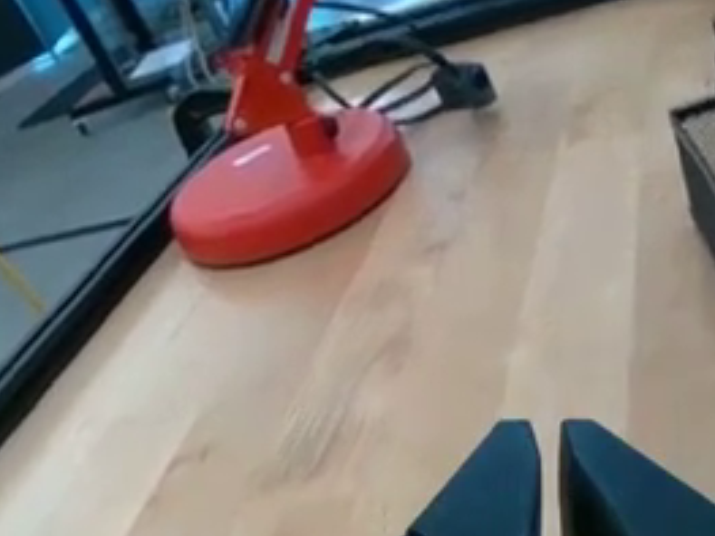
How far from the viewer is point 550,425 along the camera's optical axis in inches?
11.60

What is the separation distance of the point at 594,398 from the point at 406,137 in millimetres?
302

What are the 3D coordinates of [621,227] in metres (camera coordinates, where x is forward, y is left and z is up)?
(0.382, -0.117, 0.018)

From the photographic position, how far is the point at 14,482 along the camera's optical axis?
1.320 ft

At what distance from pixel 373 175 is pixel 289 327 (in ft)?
0.381

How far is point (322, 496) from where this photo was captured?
0.313 metres

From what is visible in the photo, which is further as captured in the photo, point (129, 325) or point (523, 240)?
point (129, 325)

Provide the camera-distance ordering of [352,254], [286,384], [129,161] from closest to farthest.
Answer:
1. [286,384]
2. [352,254]
3. [129,161]

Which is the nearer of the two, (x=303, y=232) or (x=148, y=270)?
(x=303, y=232)

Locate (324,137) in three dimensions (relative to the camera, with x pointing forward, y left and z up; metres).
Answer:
(0.516, 0.017, 0.075)

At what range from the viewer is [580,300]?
0.348 m

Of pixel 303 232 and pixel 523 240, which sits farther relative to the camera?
pixel 303 232

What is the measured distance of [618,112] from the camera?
0.479 metres

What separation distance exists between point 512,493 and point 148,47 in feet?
14.976

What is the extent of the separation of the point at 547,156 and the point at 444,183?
0.059 meters

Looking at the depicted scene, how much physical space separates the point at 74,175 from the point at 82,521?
365.7 cm

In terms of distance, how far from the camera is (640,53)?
53.8 cm

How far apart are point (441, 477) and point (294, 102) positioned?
27.5 centimetres

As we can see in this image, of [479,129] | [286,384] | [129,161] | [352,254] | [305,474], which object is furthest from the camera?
[129,161]

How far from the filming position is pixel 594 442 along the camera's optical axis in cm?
9.3

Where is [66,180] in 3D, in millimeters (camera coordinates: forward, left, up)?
(3824, 1193, 358)

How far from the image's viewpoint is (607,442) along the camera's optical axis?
0.093m

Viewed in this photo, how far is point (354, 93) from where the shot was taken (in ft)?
2.246
